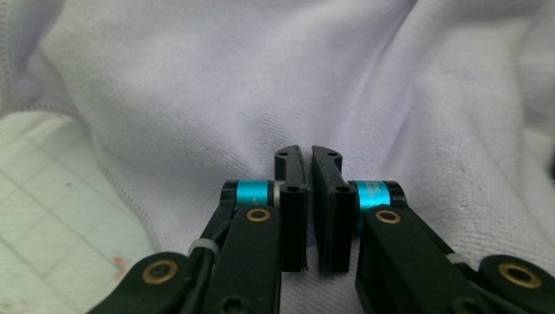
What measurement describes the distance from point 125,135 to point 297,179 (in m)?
0.082

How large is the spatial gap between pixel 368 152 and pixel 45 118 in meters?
0.185

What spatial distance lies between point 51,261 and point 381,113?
0.173 meters

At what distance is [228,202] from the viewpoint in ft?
0.276

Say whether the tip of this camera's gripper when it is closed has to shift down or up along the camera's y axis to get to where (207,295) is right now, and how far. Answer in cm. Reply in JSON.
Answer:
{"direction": "down", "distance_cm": 1.7}

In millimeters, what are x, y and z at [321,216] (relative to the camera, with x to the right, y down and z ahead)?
(14, 18, 88)

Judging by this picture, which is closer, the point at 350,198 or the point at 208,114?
the point at 350,198

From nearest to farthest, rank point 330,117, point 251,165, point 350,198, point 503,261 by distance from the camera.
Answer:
point 503,261 < point 350,198 < point 251,165 < point 330,117

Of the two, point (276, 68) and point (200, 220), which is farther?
point (276, 68)

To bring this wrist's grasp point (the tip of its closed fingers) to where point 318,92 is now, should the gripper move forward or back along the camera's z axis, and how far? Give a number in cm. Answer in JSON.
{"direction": "forward", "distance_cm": 2.9}

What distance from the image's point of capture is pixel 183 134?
0.114m

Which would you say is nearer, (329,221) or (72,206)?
(329,221)

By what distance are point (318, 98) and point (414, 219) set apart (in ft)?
0.267

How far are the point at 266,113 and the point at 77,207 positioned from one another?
4.15 inches

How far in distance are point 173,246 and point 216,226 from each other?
4.6cm

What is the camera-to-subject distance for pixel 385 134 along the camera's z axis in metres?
0.144

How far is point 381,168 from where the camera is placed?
0.132m

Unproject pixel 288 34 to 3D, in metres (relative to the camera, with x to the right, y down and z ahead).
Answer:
(0.006, -0.068, 0.158)

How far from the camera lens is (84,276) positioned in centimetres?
12.5

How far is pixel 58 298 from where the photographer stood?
12.0 centimetres

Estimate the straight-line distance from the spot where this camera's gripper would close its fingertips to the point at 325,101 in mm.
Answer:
48

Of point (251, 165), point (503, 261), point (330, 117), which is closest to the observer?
point (503, 261)

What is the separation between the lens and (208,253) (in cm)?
6.4

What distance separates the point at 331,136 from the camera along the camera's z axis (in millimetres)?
137

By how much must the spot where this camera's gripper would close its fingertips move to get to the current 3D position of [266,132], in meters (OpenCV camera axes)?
(-0.014, -0.018, 0.009)

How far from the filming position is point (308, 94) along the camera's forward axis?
0.139m

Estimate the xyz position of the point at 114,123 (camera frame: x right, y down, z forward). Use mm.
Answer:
(-71, -15, 122)
